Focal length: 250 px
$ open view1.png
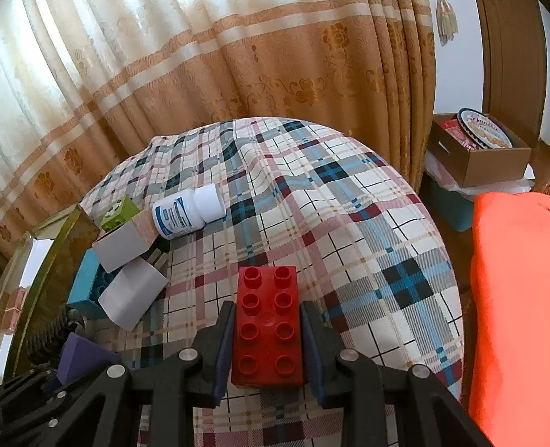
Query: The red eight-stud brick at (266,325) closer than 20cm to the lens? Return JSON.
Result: {"estimate": true}
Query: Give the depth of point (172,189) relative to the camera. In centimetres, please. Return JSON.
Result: {"estimate_cm": 26.9}
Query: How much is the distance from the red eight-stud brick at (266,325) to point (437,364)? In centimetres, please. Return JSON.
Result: {"estimate_cm": 8.4}
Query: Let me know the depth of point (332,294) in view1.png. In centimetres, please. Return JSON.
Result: {"estimate_cm": 12.1}
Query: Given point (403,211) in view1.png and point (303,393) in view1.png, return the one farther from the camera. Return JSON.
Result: {"estimate": "point (403,211) in view1.png"}
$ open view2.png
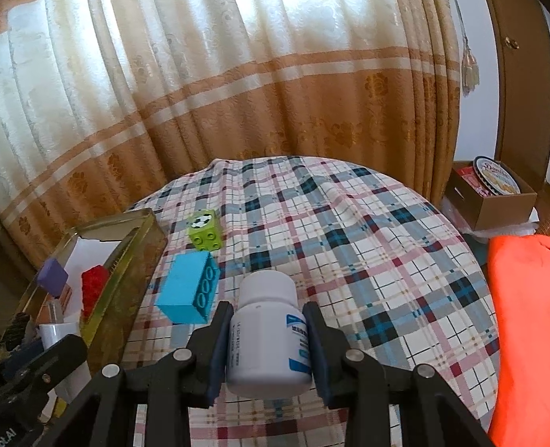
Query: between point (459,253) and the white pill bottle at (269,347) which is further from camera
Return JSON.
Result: {"estimate": "point (459,253)"}
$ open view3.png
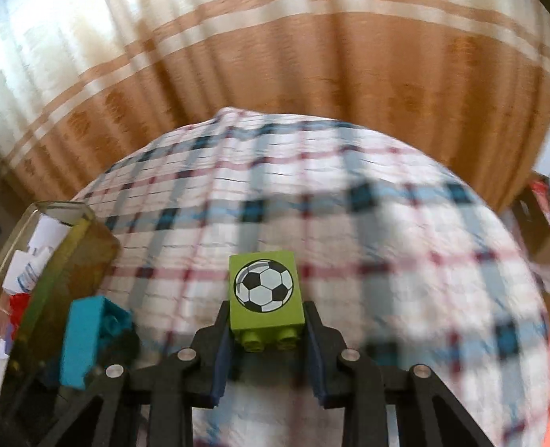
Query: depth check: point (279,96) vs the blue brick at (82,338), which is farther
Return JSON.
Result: {"estimate": "point (279,96)"}
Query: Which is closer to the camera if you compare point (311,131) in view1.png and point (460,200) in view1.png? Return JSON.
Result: {"estimate": "point (311,131) in view1.png"}
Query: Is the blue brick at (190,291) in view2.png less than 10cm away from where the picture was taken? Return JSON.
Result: {"estimate": false}
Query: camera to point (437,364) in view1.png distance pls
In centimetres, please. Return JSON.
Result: {"estimate_cm": 7.8}
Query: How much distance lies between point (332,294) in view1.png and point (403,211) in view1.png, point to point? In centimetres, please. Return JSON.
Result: {"estimate_cm": 7.2}
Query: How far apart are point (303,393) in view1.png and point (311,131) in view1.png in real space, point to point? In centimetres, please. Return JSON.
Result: {"estimate_cm": 23.6}
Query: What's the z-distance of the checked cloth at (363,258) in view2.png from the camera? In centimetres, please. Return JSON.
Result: {"estimate_cm": 21.1}
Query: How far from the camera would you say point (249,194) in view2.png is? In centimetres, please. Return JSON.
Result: {"estimate_cm": 35.3}
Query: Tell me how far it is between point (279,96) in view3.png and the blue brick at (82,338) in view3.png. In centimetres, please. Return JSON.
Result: {"estimate_cm": 44.1}
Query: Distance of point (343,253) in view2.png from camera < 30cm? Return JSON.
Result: {"estimate": true}
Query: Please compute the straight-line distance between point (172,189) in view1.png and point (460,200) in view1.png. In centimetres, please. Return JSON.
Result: {"estimate_cm": 82.8}
